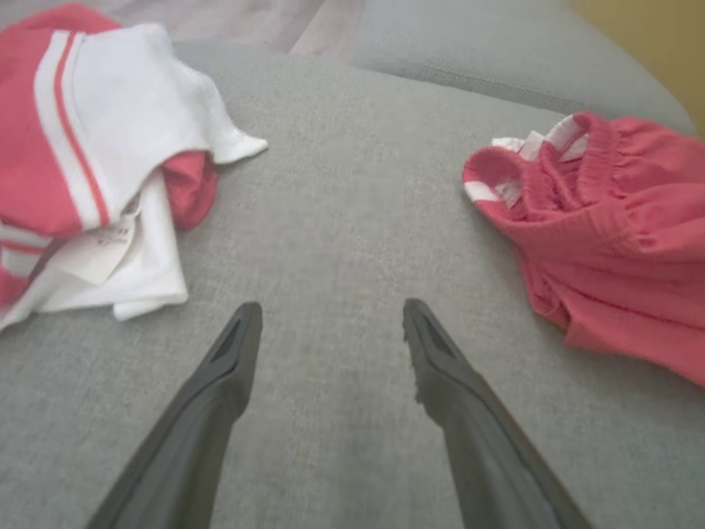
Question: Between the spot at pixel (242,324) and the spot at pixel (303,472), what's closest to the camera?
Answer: The spot at pixel (242,324).

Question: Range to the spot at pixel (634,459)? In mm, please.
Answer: 137 millimeters.

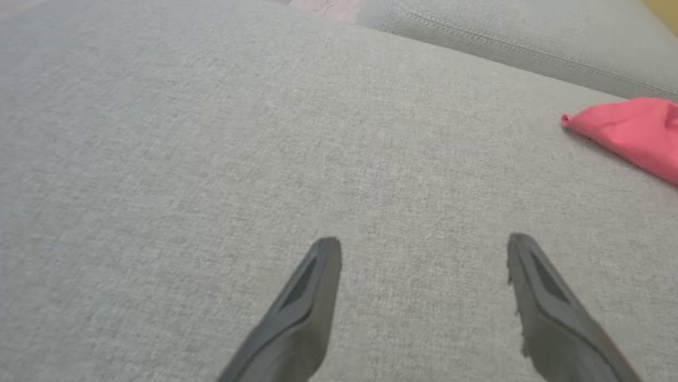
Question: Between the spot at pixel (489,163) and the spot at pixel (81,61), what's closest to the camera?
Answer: The spot at pixel (489,163).

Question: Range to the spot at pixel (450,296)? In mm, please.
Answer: 169 millimeters.

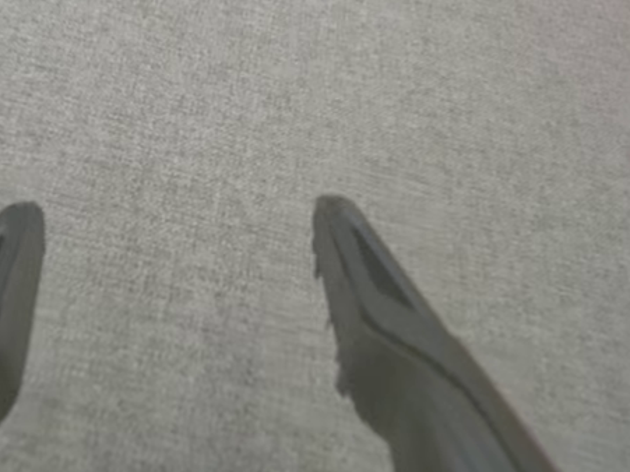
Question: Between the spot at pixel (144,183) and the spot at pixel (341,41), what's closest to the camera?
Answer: The spot at pixel (144,183).

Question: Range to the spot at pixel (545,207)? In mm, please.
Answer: 171 millimeters.

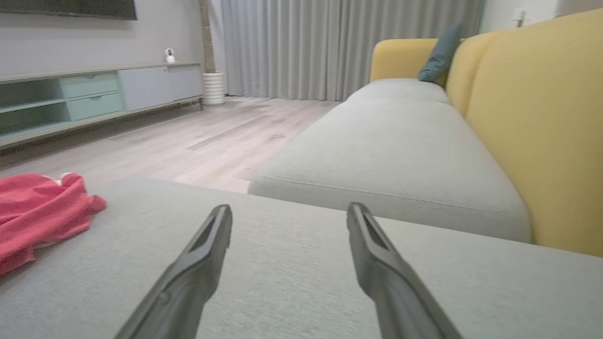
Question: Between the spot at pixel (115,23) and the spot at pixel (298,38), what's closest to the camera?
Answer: The spot at pixel (115,23).

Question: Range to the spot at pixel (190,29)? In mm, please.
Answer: 3295 millimeters.

